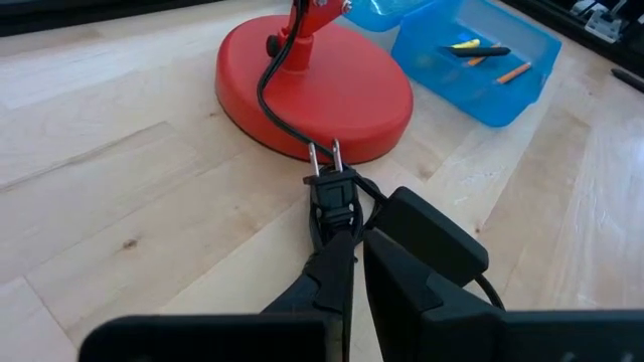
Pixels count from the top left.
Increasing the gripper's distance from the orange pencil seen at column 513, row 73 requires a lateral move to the left.
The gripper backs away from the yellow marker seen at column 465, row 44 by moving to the left.
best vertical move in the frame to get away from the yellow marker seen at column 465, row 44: down
